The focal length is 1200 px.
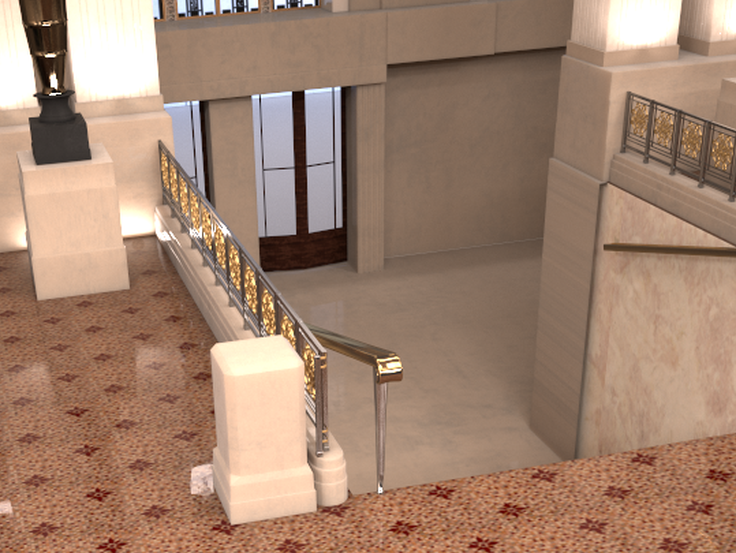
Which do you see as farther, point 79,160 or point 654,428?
point 654,428

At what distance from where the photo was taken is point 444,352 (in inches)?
617

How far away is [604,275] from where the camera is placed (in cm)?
1184

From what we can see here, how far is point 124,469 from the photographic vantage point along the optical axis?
21.0ft

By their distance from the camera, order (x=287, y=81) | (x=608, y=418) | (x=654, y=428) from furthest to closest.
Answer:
(x=287, y=81)
(x=608, y=418)
(x=654, y=428)

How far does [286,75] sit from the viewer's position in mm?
17299

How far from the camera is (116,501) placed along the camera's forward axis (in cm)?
605

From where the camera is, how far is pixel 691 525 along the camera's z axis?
5.83m

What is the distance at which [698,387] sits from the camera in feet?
34.2

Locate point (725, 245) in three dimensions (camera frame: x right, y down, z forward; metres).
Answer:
(2.78, -0.21, 9.94)

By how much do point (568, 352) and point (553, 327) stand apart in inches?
15.6

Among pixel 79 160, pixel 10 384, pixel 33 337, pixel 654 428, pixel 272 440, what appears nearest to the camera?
pixel 272 440

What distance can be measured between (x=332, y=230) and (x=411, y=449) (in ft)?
20.9

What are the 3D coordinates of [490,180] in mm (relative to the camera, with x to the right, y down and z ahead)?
(1875, -1422, 19531)

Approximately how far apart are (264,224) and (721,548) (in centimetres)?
1339

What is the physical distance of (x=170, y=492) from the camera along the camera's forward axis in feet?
20.2

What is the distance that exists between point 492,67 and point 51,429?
43.3 ft

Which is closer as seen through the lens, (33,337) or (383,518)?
(383,518)

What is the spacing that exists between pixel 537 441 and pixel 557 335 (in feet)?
4.27

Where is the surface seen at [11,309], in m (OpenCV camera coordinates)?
(-2.62, 0.22, 8.79)

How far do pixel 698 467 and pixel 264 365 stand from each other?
2.39 m

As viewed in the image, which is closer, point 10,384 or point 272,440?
point 272,440

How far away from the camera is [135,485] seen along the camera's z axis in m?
6.22
